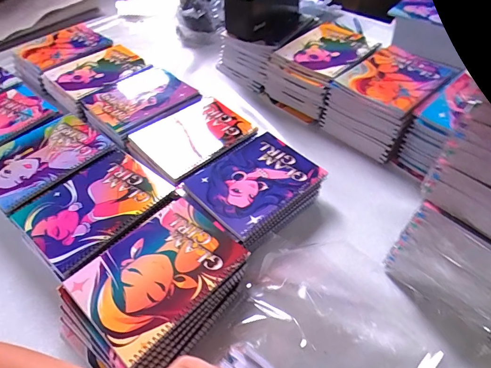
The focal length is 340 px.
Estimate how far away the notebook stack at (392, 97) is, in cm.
69.8
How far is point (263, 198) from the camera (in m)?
0.557
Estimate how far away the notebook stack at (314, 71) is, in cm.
76.8
